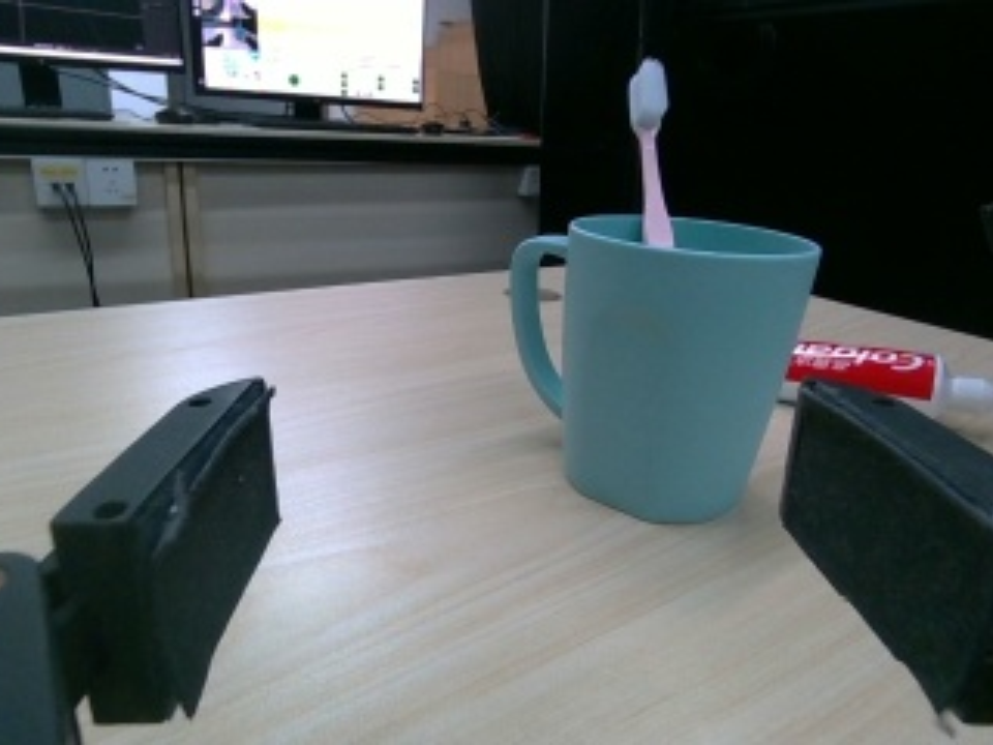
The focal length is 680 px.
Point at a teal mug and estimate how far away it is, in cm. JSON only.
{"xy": [684, 315], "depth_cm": 21.2}
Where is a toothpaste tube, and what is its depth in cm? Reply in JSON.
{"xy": [904, 374], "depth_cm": 33.0}
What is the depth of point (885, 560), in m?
0.08
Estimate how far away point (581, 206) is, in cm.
146.7
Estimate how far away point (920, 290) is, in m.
1.10
